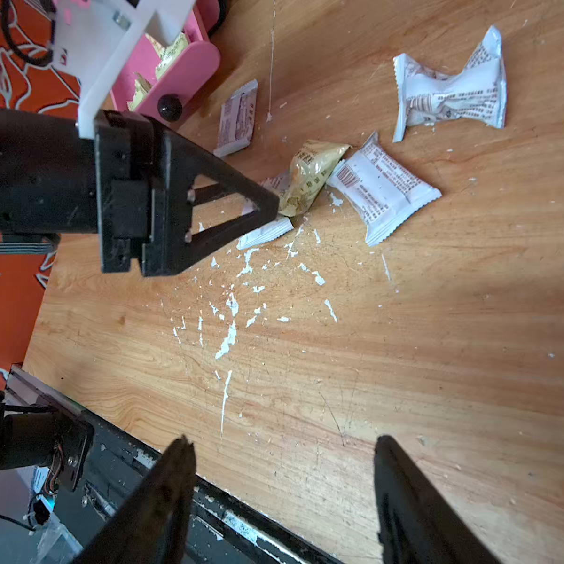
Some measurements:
Would the round black knob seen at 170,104 be on the left or right hand side of a person facing the camera head-on?
Right.

Which thirds line would the white cookie packet seen at 380,186 have to cross the centre of the frame to reach: right or left?
Left.

Sweeping the white cookie packet seen at 380,186 closer to the round black knob: fingers go on which side of the white cookie packet seen at 380,186, left or right, in the camera view?
Right.

